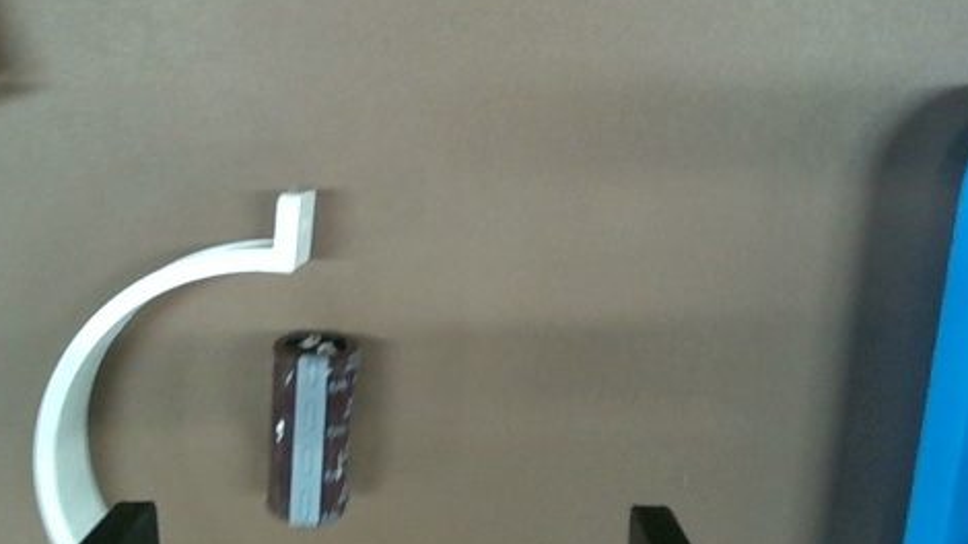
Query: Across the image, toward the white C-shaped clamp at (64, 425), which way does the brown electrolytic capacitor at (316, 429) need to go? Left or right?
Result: left
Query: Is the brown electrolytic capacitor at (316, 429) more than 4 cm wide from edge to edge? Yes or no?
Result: no
